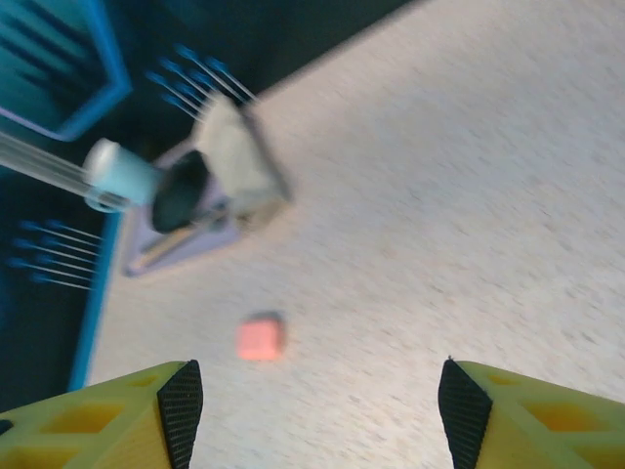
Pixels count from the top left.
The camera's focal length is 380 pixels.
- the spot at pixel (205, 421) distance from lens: 17.5 in
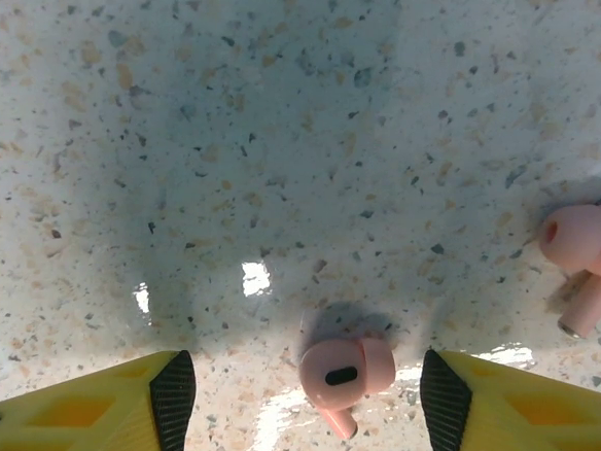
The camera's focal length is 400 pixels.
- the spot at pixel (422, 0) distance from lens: 2.7 in
